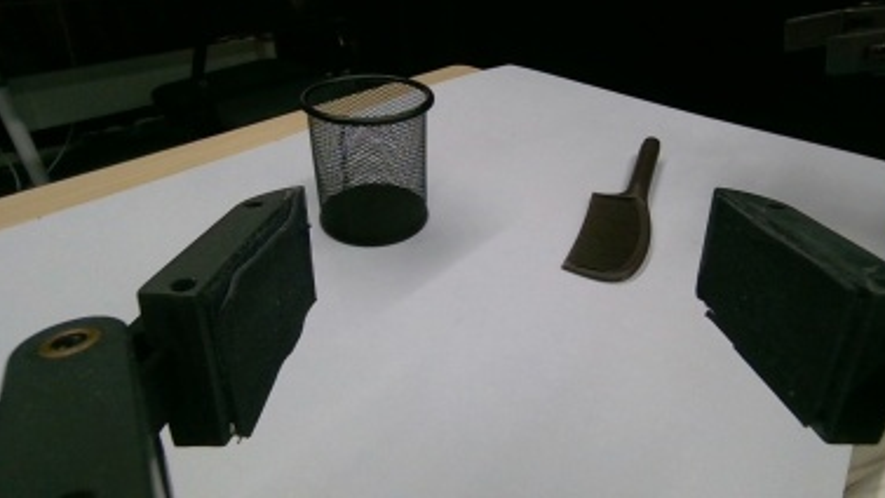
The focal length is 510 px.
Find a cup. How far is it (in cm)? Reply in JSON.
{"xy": [372, 153], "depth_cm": 33.1}
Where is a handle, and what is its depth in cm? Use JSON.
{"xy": [642, 177], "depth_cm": 44.3}
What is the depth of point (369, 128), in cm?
31.7
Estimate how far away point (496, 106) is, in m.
0.615
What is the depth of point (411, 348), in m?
0.290
